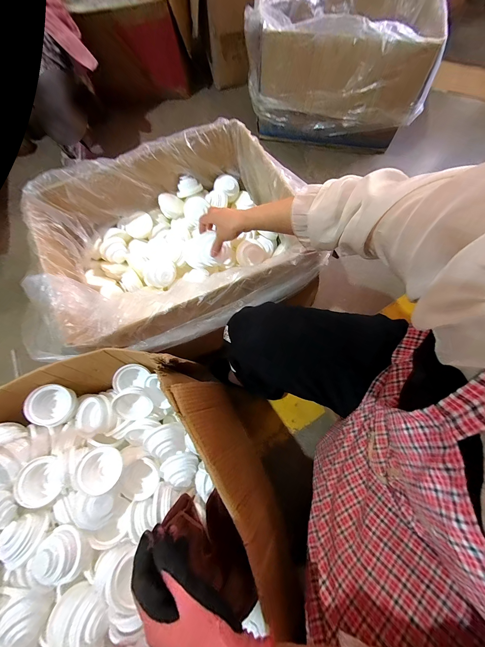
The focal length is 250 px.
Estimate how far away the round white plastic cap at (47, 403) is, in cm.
51.1
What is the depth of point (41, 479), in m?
0.43
